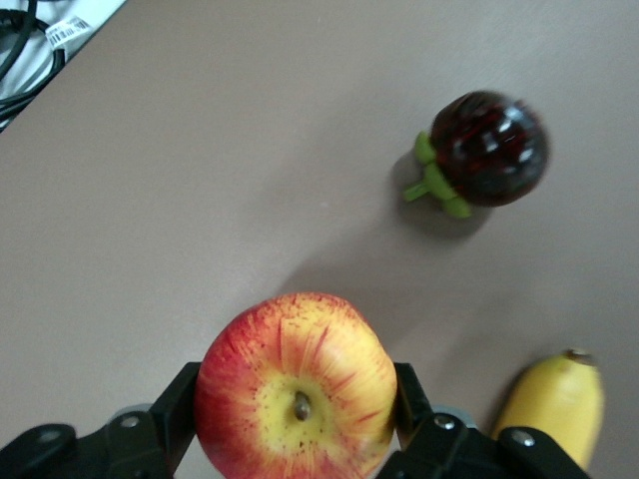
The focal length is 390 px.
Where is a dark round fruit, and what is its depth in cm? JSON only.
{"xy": [489, 140], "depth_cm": 18.6}
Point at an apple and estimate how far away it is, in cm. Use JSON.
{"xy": [296, 384], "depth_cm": 12.4}
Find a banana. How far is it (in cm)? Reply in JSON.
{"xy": [555, 398], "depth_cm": 20.0}
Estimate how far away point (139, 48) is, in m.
0.246
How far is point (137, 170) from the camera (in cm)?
24.2
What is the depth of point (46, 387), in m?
0.236
